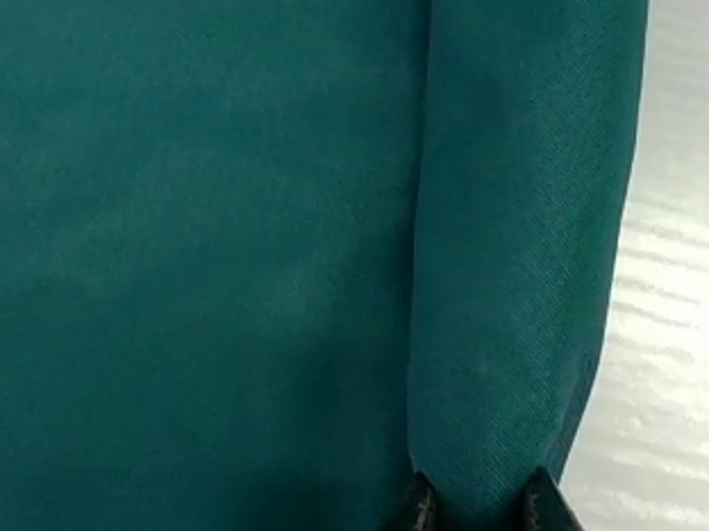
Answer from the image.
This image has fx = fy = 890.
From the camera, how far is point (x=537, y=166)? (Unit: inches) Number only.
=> 5.3
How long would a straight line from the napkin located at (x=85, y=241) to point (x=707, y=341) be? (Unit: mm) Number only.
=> 110
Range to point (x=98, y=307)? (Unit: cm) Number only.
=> 16.2
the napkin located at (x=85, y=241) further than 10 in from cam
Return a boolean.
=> False
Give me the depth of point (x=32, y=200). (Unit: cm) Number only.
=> 16.5
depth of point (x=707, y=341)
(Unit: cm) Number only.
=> 15.2
